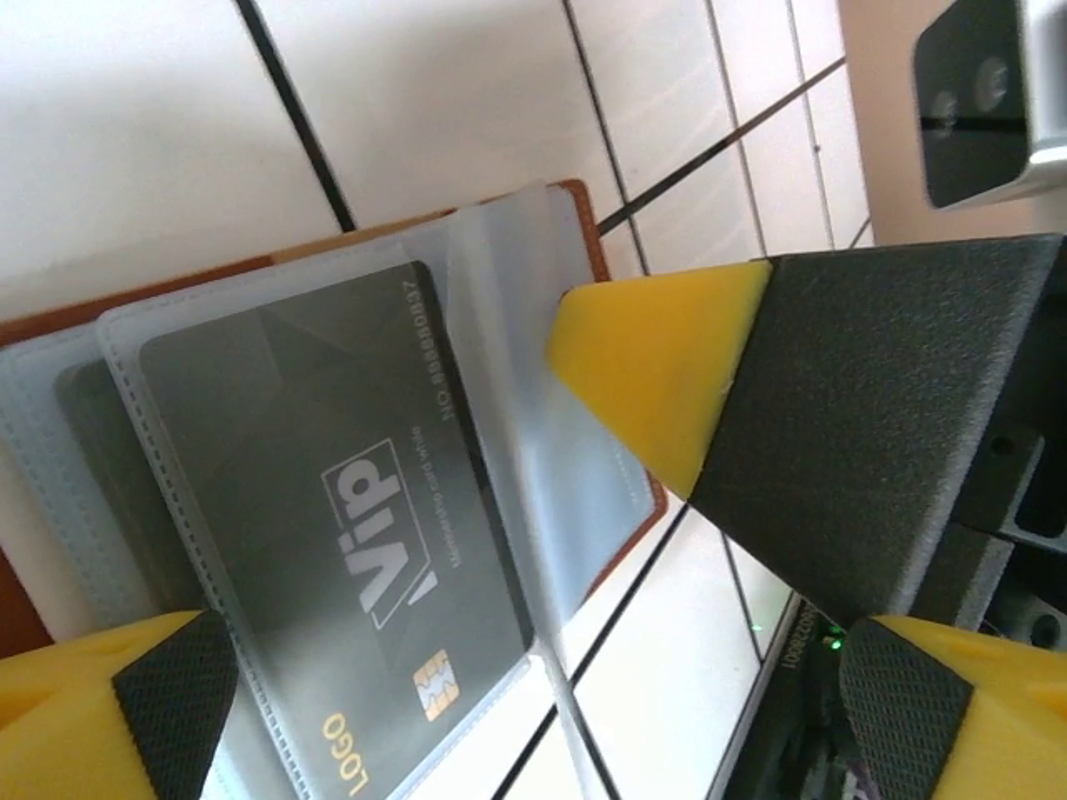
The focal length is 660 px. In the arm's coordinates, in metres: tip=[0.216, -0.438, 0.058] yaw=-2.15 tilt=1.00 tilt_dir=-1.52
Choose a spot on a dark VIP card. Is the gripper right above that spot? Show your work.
Dark VIP card: at (317, 417)
Going straight down, the gripper lands at: (376, 604)
Offset right in the image: about -0.013 m
Offset up in the image: about 0.033 m
Image right, in the arm's axes = (cos(yaw), sin(yaw)) = (cos(-2.15), sin(-2.15)) = (-0.547, -0.837)
Image up, in the arm's axes = (-sin(yaw), cos(yaw)) = (0.837, -0.547)
Move = offset right * image right + offset up * image up = -0.013 * (-0.547, -0.837) + 0.033 * (0.837, -0.547) = (0.035, -0.007) m
Target = tip + move = (0.216, -0.438) + (0.035, -0.007) = (0.251, -0.445) m
Length of the move = sqrt(0.035^2 + (-0.007)^2) = 0.036 m
Lined up (within 0.02 m)? 0.036 >= 0.02, so no
